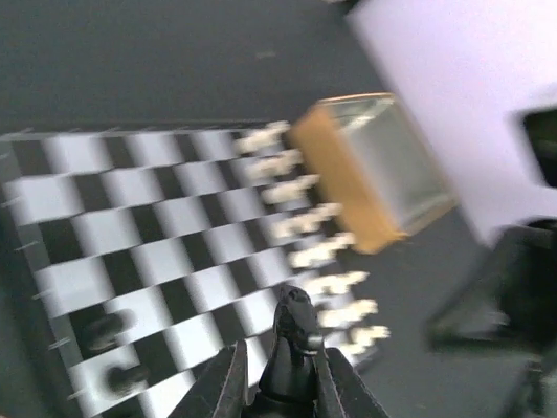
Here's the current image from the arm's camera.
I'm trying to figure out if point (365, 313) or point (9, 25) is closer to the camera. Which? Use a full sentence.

Of the two, point (365, 313) and point (9, 25), the one nearest the camera is point (9, 25).

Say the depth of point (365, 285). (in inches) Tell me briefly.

Point (365, 285) is at a depth of 17.9 inches.

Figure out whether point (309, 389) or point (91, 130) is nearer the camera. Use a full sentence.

In this photo, of point (91, 130) and point (309, 389), the one closer to the camera is point (309, 389).

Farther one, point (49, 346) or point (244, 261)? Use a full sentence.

Of point (49, 346) and point (244, 261), the one farther from the camera is point (244, 261).

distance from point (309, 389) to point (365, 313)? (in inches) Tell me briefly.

Point (309, 389) and point (365, 313) are 13.8 inches apart.

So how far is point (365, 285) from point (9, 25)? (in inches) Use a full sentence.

Point (9, 25) lies at a distance from point (365, 285) of about 16.1 inches.

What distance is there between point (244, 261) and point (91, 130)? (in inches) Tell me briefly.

As the crow flies, point (244, 261) to point (91, 130) is 6.3 inches.

